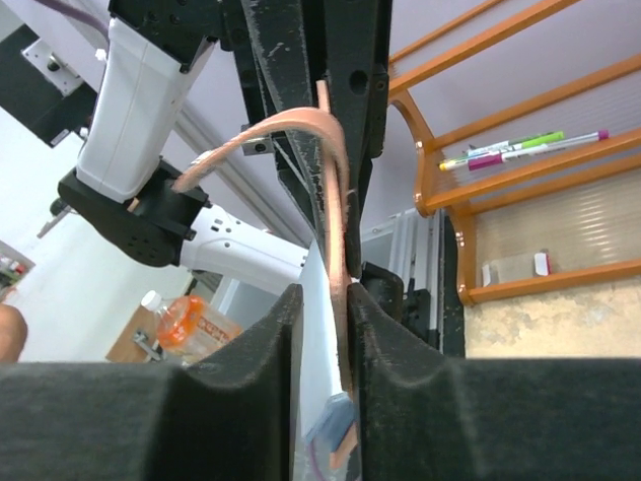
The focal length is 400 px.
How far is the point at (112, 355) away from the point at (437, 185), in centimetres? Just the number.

259.7

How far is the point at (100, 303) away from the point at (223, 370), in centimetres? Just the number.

282.9

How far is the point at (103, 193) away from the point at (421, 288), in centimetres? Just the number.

44.4

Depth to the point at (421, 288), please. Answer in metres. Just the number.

0.608

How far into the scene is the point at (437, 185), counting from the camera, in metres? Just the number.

0.495

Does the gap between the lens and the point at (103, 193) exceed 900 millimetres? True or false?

False

